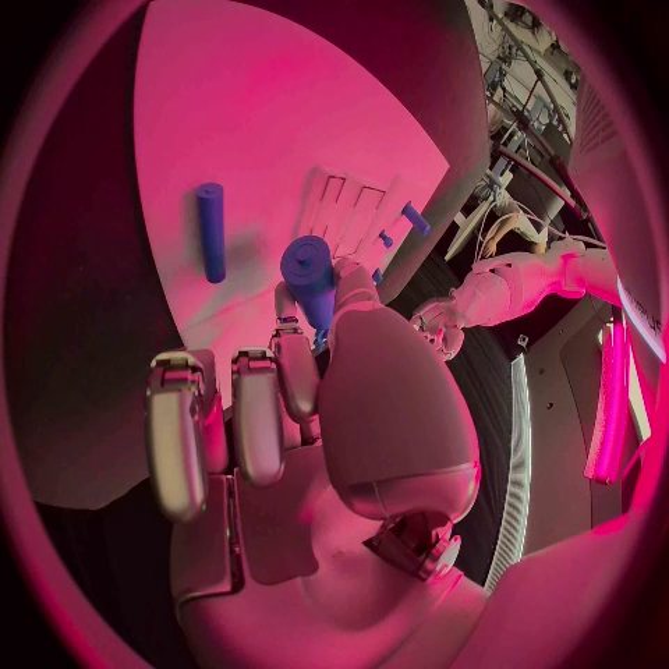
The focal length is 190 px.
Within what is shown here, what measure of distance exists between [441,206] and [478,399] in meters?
1.52

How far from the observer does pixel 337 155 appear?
0.385ft

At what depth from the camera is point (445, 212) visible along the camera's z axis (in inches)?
16.64

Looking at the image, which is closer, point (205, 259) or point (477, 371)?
point (205, 259)

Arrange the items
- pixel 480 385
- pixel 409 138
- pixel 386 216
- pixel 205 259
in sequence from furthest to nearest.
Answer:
pixel 480 385 > pixel 386 216 > pixel 409 138 > pixel 205 259

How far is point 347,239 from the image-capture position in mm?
182

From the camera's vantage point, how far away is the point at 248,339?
21.2 centimetres

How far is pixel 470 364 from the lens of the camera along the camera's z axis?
140.7cm

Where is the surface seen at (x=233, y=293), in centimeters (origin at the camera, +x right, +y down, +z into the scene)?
(-8.1, -2.7, 14.5)

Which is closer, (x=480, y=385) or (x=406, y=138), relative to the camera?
(x=406, y=138)

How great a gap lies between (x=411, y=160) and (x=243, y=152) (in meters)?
0.19

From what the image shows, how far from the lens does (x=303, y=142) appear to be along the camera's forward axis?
3.74 inches

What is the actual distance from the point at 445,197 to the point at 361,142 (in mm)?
344

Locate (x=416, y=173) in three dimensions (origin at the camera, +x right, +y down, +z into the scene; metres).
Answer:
(0.112, -0.167, 0.197)

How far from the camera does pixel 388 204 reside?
7.99 inches

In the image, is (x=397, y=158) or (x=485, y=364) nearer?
(x=397, y=158)

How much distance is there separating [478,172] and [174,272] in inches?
27.23

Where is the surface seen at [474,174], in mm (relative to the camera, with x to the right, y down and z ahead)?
(405, -357, 363)

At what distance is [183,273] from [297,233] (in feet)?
0.31

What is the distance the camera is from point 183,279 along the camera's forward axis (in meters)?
0.10

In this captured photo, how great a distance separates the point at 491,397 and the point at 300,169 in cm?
215.1

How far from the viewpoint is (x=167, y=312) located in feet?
0.35

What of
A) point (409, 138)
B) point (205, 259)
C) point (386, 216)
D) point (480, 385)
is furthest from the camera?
point (480, 385)
